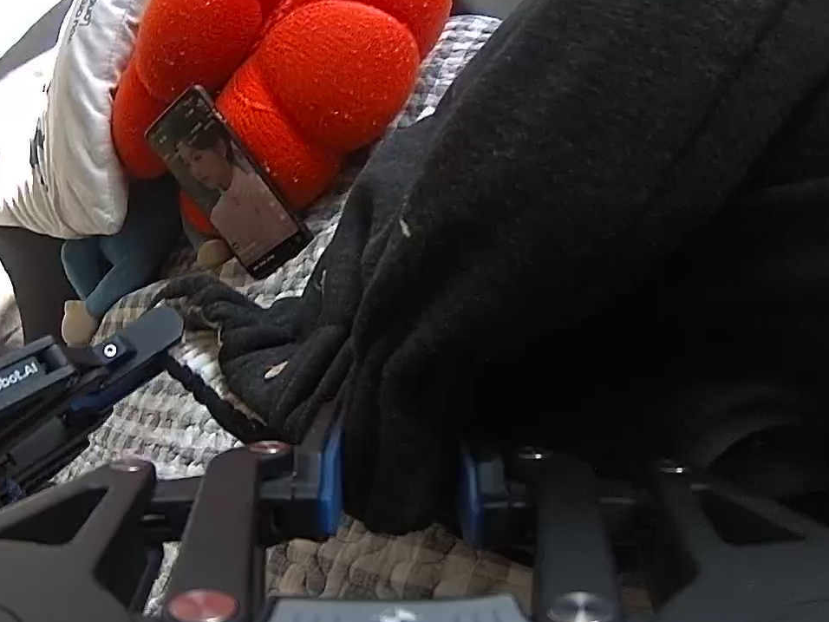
Question: Is a small leftward camera yaw a good way to centre the white pillow located at (x=71, y=193)?
Answer: yes

Question: With columns numbered from the left edge, is the column shift that would bring the white pillow located at (x=71, y=193) to the centre positive or negative?
Answer: positive

